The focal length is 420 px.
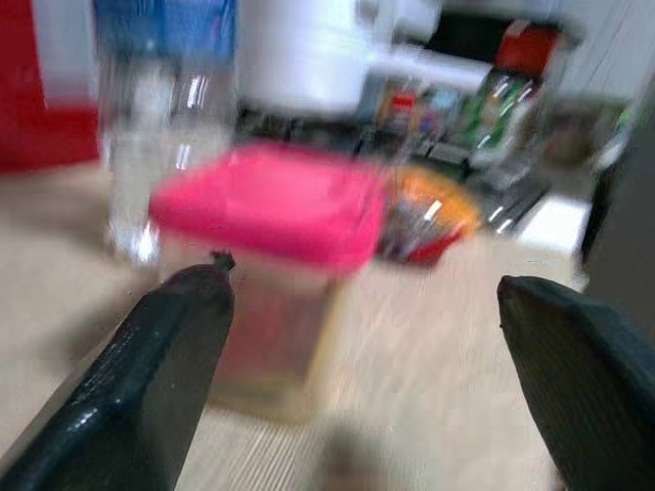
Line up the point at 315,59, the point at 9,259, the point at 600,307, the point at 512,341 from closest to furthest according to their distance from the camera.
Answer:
the point at 600,307
the point at 512,341
the point at 9,259
the point at 315,59

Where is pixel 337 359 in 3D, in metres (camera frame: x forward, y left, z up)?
(0.172, -0.003, -0.046)

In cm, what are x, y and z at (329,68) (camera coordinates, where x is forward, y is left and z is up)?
(52.4, 0.2, 22.7)

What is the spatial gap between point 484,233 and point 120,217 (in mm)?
260

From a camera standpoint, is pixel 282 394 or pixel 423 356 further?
pixel 423 356

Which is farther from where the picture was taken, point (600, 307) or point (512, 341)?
point (512, 341)

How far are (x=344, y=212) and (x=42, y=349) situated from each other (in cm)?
11.9

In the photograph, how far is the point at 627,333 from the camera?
6.6 cm

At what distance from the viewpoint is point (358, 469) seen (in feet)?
0.415

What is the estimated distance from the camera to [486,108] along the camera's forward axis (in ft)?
2.558

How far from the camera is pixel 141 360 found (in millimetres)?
61

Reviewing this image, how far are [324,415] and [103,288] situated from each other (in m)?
0.119

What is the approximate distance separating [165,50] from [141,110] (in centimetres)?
3.0

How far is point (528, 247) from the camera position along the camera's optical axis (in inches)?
12.57

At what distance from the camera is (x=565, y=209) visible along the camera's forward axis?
47.9 cm

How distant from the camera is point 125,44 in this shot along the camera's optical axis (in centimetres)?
18.0

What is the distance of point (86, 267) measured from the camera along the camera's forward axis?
20.5 centimetres

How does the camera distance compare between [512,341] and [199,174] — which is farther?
[199,174]

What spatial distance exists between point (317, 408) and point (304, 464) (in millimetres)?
23

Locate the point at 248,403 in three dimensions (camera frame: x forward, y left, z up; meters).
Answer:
(0.138, 0.027, -0.052)

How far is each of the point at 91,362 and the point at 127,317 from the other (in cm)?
1.0

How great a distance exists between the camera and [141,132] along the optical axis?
197 millimetres

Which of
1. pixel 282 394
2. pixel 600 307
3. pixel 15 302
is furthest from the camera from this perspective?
pixel 15 302
